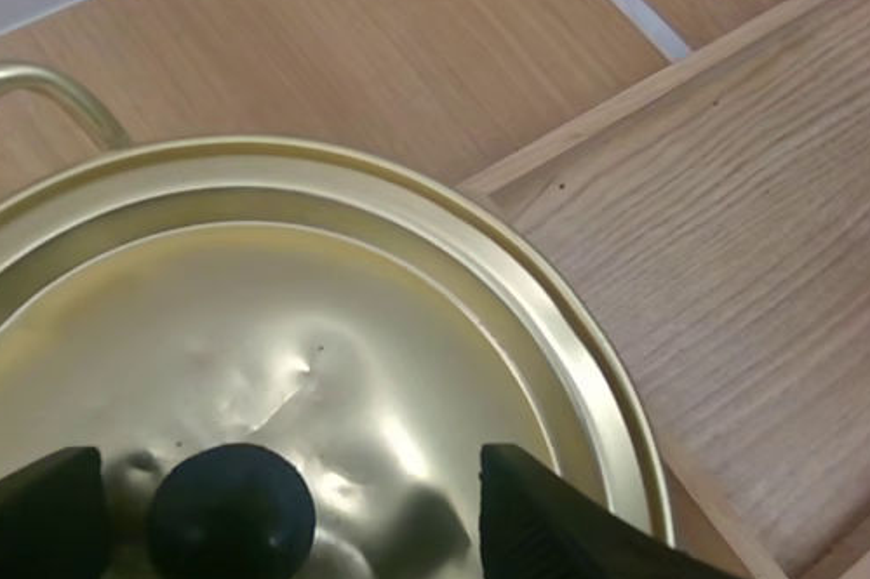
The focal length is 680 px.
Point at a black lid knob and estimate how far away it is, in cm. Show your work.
Pixel: (232, 524)
Endpoints: (150, 554), (310, 495)
Size in the image = sqrt((310 - 150)^2 + (554 - 495)^2) = 171 px
Physical size: about 3.0 cm
Depth = focal length * physical size / size in the image = 680 * 3.0 / 171 = 11.9 cm
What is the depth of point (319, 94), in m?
0.249
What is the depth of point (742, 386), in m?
0.217
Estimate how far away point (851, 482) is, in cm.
21.0
